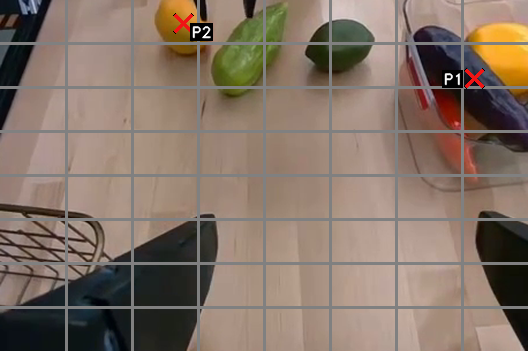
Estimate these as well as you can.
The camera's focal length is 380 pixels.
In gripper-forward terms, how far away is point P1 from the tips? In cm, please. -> 23 cm forward.
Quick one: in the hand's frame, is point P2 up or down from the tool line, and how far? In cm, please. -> 7 cm up in the wrist view.
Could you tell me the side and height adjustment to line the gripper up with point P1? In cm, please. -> Go 13 cm right and 2 cm up.
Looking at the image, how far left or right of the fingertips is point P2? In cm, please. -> About 15 cm left, I think.
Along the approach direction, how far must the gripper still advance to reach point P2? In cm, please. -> Around 36 cm to go.
